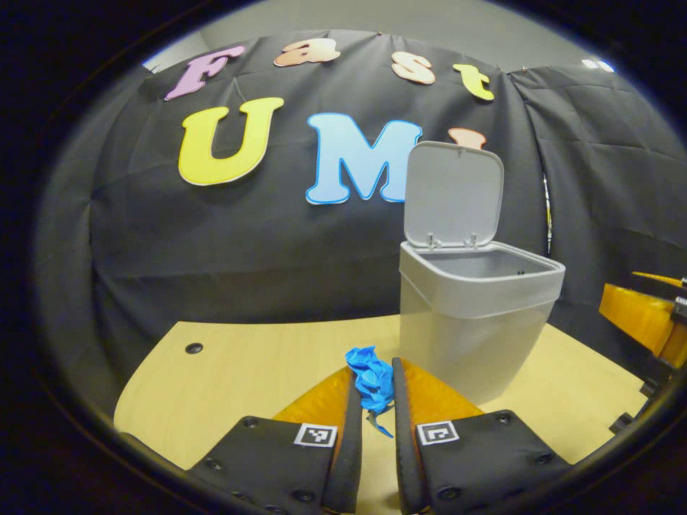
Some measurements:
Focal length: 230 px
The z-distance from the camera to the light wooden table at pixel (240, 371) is 40.3 centimetres.
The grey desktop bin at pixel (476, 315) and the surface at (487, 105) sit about 108.0 centimetres from each other.
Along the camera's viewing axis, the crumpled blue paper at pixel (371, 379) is 10.7 centimetres out.
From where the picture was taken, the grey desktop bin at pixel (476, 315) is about 20.6 centimetres away.
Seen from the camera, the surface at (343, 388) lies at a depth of 10.3 centimetres.
